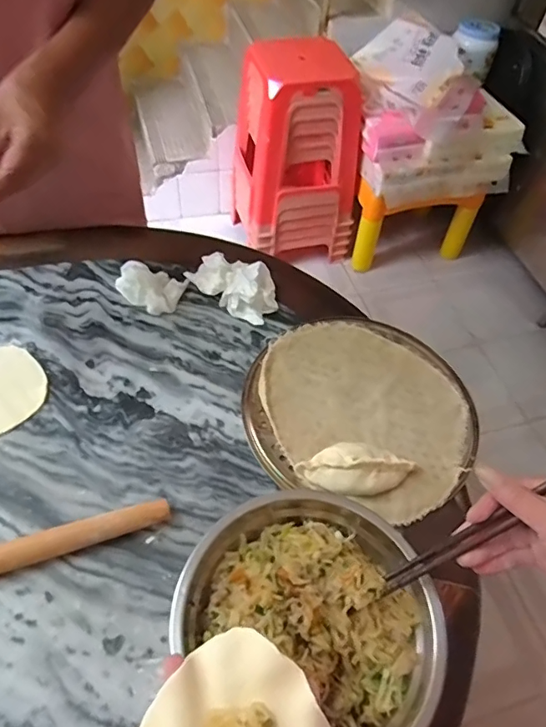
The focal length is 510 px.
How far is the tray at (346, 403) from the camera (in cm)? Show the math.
Edges: (242, 418), (478, 418)
Physical span ≈ 28.0 cm
Span in pixels = 478 - 242 = 236 px
Depth = focal length × physical span / span in pixels = 510 × 28.0 / 236 = 60.5 cm
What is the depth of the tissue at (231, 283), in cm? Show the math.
Edges: (203, 256), (275, 311)
Physical span ≈ 12.2 cm
Span in pixels = √((275 - 203)² + (311 - 256)²) = 91 px
Depth = focal length × physical span / span in pixels = 510 × 12.2 / 91 = 68.4 cm
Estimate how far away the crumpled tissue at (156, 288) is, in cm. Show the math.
Edges: (117, 277), (179, 301)
Physical span ≈ 8.8 cm
Span in pixels = √((179 - 117)² + (301 - 277)²) = 66 px
Depth = focal length × physical span / span in pixels = 510 × 8.8 / 66 = 68.0 cm
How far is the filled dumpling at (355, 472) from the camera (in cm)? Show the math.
Edges: (293, 468), (416, 467)
Physical span ≈ 12.8 cm
Span in pixels = √((416 - 293)² + (468 - 467)²) = 123 px
Depth = focal length × physical span / span in pixels = 510 × 12.8 / 123 = 53.1 cm
